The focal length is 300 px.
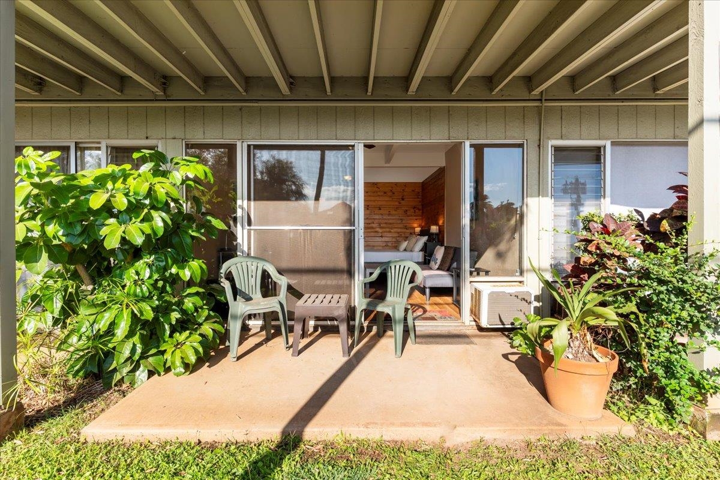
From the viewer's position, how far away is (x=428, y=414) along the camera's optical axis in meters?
1.85

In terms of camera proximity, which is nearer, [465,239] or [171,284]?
[171,284]

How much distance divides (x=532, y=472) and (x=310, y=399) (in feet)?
4.26

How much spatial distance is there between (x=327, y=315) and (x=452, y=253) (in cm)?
257

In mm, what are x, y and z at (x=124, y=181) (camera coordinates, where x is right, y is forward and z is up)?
(-1693, 2164, 421)

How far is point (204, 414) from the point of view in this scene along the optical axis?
6.09 ft

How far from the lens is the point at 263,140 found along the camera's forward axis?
130 inches

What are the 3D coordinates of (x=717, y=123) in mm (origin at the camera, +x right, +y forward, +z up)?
(2075, 1745, 677)

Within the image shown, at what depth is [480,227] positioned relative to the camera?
3.43 m

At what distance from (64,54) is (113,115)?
85cm

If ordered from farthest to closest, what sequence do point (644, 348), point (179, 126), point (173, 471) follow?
point (179, 126)
point (644, 348)
point (173, 471)

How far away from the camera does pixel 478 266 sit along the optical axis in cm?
343

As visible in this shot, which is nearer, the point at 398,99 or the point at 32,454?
the point at 32,454

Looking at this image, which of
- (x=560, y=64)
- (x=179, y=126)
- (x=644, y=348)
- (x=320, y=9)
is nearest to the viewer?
(x=644, y=348)

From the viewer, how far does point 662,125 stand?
3.35 metres

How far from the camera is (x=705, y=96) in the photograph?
5.75ft

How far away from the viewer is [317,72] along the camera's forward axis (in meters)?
3.08

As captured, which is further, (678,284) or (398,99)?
(398,99)

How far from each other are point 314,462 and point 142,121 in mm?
3669

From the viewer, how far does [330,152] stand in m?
3.35

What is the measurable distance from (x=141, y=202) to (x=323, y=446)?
6.75 feet

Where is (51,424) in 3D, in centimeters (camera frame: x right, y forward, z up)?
(-187, 183, -112)

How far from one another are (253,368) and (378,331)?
4.12 ft
